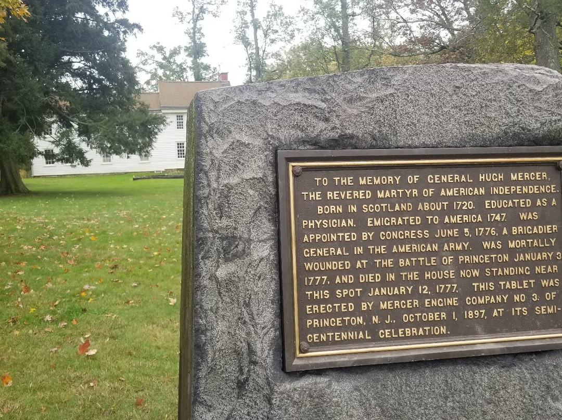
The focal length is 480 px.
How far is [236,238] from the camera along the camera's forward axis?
2221 millimetres

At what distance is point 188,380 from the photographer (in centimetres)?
226

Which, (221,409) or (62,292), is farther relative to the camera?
(62,292)

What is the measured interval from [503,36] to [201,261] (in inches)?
418

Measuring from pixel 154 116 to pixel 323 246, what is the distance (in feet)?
61.4

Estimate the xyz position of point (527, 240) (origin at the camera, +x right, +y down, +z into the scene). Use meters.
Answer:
(1.26, 0.16, 2.46)

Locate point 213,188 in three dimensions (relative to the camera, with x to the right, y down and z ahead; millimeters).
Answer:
(-314, -97, 2225)

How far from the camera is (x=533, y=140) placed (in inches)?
99.0

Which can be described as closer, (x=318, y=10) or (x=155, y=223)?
(x=155, y=223)

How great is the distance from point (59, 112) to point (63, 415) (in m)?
17.7

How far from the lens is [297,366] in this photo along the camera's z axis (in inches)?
85.7

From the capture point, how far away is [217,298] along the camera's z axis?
218 centimetres

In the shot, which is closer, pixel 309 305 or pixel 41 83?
pixel 309 305

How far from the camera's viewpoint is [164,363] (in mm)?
3738

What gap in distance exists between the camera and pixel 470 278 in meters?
2.40

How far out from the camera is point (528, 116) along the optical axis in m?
2.49

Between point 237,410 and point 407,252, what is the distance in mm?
1091

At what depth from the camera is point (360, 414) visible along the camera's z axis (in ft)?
7.23

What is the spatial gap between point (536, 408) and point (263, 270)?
4.91 ft

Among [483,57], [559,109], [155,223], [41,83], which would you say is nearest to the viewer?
[559,109]

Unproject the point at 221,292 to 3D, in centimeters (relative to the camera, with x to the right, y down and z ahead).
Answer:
(-27, 37, 219)

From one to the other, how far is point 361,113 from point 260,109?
498 millimetres

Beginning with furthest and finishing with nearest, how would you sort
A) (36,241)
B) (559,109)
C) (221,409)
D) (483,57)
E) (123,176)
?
(123,176) → (483,57) → (36,241) → (559,109) → (221,409)
